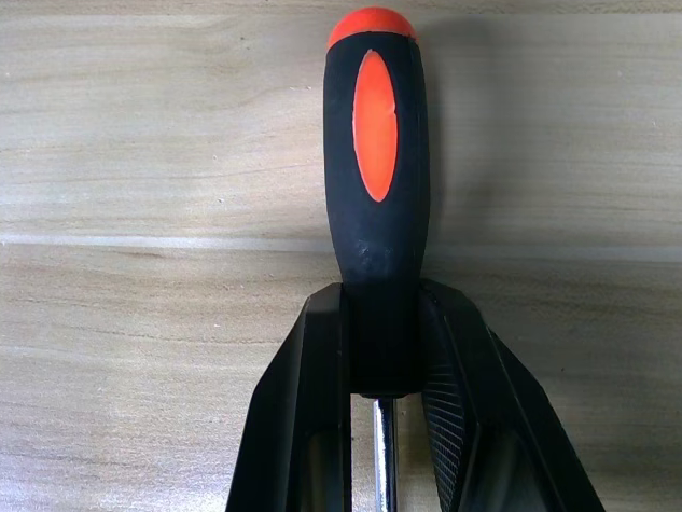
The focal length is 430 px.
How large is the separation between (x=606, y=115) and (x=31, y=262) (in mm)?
168

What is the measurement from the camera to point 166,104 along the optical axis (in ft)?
0.42

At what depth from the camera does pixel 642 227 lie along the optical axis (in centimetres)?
10.7

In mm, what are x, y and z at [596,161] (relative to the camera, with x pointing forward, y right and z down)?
(112, 68, -25)

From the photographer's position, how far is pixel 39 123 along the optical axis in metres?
0.13

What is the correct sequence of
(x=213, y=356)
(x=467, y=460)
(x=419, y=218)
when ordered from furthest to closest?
1. (x=213, y=356)
2. (x=419, y=218)
3. (x=467, y=460)

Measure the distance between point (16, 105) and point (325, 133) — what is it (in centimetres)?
10.9

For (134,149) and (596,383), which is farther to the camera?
(134,149)

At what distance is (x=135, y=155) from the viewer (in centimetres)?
12.7

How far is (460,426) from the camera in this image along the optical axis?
63 millimetres

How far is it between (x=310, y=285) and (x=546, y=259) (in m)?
0.06

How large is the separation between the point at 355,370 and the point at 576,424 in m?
0.06

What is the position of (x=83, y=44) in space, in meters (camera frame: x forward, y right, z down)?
(0.136, -0.083, -0.069)

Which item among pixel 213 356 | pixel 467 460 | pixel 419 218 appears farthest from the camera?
pixel 213 356

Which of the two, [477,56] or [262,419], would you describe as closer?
[262,419]

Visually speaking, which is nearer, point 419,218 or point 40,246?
point 419,218

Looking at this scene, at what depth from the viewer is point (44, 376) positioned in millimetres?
115

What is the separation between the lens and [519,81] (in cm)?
11.7

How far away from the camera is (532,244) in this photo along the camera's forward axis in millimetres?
108

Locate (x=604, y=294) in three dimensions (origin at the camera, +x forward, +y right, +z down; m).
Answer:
(0.104, 0.065, 0.010)

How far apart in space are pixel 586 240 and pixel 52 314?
146mm

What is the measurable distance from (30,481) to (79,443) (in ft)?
0.05

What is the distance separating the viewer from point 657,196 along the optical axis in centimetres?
10.9
